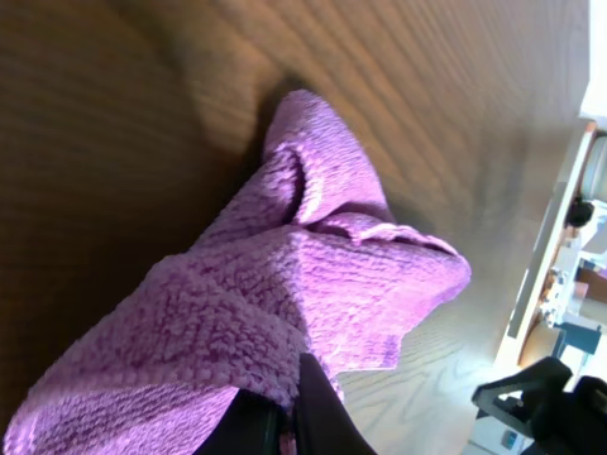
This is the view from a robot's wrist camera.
Pixel column 507, row 210 sits 55.5 cm from the camera.
Measured from the camera, pixel column 266, row 334 is 8.6 cm away.
Looking at pixel column 77, row 221 and pixel column 220, row 63, the one further back is pixel column 220, row 63.
A string stretched from pixel column 220, row 63 to pixel column 476, row 25 would measure 23.3 cm.
From pixel column 497, row 207 to pixel column 507, row 210 it is 6.5 cm.
Comparing pixel column 497, row 207 and pixel column 597, row 239, the smaller distance from the camera belongs to pixel column 497, row 207.
Pixel column 476, row 25 lies at roughly 28.9 cm from the camera.
